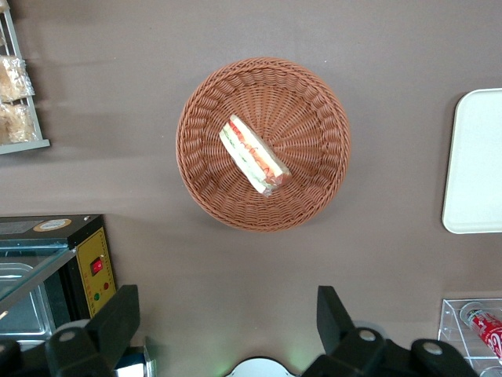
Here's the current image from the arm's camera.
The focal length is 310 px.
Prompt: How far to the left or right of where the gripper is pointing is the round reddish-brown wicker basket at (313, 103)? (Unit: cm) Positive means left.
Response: -11.6

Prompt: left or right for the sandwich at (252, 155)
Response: right

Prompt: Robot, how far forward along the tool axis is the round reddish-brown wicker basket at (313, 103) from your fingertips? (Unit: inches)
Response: 15.0

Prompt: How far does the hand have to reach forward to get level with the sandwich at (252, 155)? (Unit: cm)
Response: 31.7

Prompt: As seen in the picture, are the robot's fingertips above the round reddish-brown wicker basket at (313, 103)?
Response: no

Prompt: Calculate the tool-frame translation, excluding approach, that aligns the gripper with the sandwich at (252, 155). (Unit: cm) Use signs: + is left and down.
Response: (-1.4, -5.7)

